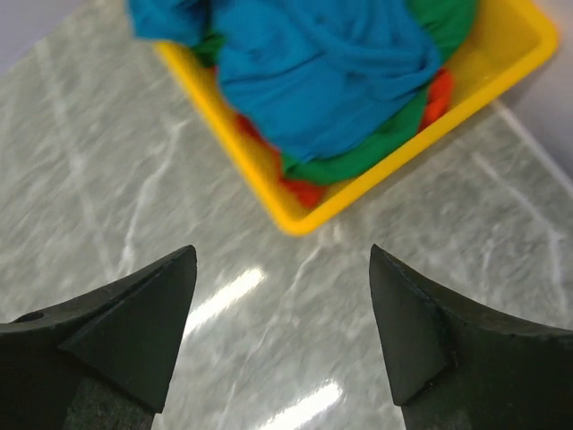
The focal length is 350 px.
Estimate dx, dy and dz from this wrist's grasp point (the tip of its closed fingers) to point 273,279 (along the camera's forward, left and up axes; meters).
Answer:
(0.185, 0.014, -0.044)

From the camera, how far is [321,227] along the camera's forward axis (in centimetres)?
33.0

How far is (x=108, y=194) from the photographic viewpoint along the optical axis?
37.1cm

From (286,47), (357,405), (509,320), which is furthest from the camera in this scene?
(357,405)

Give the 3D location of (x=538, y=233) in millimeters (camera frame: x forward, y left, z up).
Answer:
(298, -210, -17)

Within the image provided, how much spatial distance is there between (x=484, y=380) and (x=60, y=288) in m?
0.426

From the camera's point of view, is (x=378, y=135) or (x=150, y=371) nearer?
(x=150, y=371)

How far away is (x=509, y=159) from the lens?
1.004ft

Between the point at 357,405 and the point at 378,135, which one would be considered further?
the point at 357,405

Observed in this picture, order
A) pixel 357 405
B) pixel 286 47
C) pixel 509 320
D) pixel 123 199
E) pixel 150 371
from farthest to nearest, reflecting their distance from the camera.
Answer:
pixel 123 199 → pixel 357 405 → pixel 286 47 → pixel 150 371 → pixel 509 320

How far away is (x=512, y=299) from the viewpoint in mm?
298

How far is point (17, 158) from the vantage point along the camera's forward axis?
0.394m

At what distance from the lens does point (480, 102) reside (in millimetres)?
255

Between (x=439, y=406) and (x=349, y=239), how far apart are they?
0.817 feet

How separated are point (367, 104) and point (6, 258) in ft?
1.366

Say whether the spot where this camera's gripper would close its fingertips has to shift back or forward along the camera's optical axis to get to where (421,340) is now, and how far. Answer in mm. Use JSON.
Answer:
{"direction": "back", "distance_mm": 62}

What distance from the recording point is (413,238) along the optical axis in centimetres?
31.5

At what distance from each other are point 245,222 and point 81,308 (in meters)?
0.261

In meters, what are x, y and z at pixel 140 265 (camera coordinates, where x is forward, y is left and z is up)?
(0.359, 0.157, -0.053)

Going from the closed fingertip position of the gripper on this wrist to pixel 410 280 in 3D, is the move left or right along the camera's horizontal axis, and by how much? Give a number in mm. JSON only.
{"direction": "right", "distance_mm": 40}

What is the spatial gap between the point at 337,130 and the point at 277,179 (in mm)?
65

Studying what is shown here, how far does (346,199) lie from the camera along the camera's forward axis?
10.50 inches

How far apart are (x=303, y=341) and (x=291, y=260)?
76 mm

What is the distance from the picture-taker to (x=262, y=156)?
0.306 m

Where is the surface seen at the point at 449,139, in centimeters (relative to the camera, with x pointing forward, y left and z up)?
(31.6, -14.1, 6.7)

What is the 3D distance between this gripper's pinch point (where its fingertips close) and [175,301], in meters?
0.046
